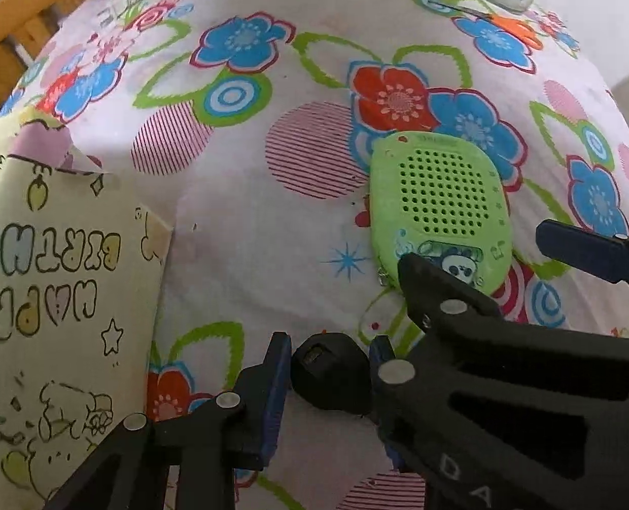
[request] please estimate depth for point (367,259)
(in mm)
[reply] 139 millimetres.
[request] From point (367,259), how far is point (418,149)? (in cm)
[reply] 6.5 centimetres.
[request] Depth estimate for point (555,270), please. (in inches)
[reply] 5.4 inches.
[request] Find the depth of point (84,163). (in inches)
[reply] 2.8 inches.
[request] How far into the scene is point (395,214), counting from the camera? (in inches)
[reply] 5.4 inches.
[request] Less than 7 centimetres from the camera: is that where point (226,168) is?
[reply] Nope.
